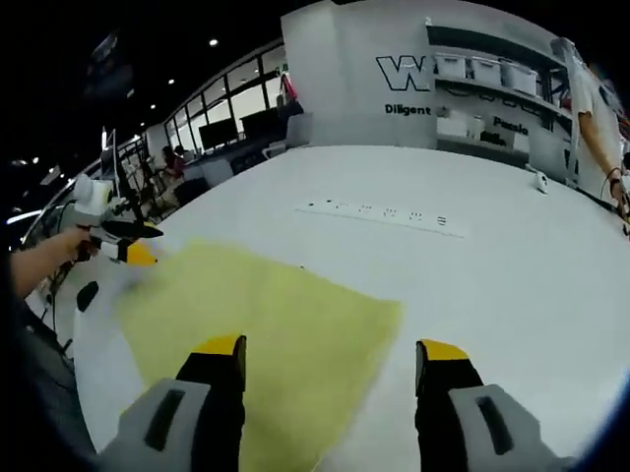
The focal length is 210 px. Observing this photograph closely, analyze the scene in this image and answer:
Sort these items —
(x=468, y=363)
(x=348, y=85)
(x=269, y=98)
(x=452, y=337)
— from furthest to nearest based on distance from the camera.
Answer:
(x=269, y=98), (x=348, y=85), (x=452, y=337), (x=468, y=363)

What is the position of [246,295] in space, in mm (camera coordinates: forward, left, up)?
(212, 88, -55)

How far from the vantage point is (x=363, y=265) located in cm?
23.3

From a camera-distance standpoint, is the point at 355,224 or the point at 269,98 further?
the point at 269,98

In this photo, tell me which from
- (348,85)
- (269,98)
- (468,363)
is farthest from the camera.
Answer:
(269,98)

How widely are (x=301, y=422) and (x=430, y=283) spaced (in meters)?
0.176

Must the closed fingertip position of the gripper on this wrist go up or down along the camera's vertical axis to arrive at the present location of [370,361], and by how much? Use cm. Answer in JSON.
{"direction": "down", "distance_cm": 3.4}

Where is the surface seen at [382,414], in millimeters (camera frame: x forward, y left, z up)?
(106, -39, -118)

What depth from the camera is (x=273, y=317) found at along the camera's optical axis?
185mm

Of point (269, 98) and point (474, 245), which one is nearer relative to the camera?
point (474, 245)

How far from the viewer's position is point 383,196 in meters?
0.377

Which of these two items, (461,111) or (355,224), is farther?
(461,111)

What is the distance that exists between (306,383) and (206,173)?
2.512 m

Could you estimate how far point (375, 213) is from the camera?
1.066 ft

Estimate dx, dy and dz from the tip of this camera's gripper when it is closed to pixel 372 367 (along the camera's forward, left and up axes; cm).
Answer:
(0.8, -2.4, -3.7)

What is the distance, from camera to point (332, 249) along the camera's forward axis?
0.876 ft

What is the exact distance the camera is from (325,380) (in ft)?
0.432

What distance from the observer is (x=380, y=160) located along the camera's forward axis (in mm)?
593

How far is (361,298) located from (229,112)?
15.030ft

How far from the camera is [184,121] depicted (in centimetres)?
382.5

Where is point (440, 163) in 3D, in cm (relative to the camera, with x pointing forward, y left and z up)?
(53.1, -35.0, 25.3)

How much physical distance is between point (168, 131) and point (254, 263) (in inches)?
281.81

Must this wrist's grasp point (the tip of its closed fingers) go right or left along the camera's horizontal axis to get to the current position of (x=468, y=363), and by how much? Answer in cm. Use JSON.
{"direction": "right", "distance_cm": 5.4}

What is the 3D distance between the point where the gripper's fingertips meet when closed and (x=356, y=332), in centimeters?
4.1

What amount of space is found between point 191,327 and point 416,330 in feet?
0.752

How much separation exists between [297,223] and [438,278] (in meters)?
0.227

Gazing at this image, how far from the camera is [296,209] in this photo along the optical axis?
0.377m
